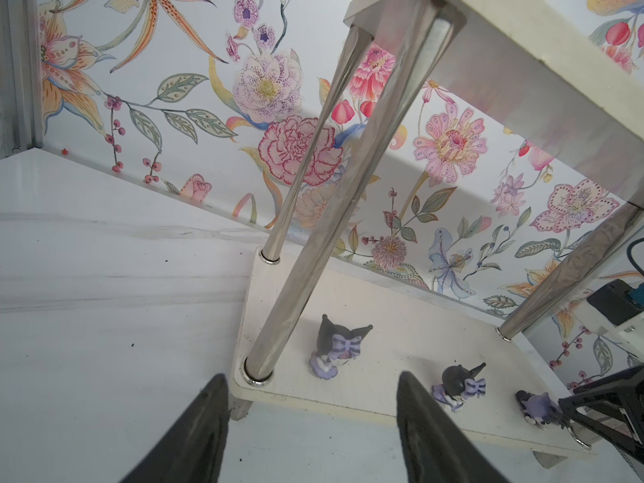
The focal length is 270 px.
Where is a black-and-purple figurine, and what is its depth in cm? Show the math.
Pixel: (541, 411)
Opposite edges: (540, 425), (544, 393)
Apparent size = √((544 − 540)² + (425 − 393)²) = 32 px
Real size ≈ 3.9 cm
Distance = focal length × real size / apparent size = 270 × 3.9 / 32 = 32.9 cm
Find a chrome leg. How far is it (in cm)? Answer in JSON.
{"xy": [359, 37], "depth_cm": 24.6}
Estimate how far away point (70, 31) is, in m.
0.410
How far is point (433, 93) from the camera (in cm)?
49.5
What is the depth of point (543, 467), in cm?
39.2
